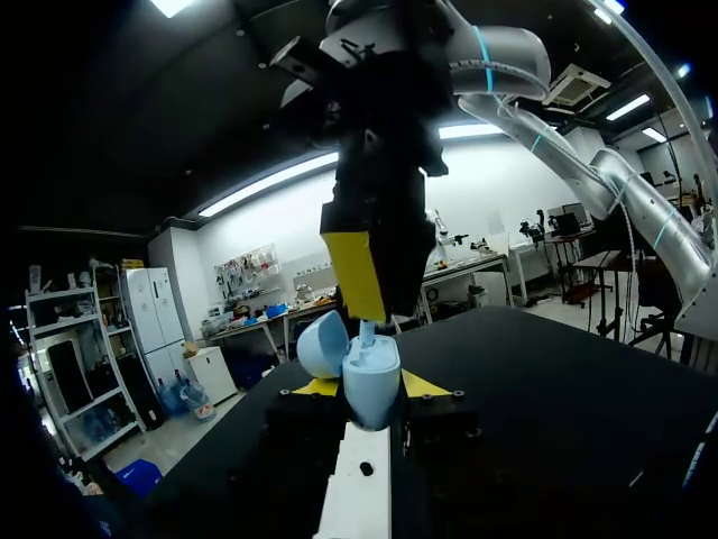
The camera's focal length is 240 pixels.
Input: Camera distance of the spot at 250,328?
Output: 2.55 m
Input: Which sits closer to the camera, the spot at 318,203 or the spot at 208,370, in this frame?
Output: the spot at 208,370
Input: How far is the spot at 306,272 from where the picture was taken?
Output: 3.14 m
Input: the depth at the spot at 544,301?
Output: 2.40 m
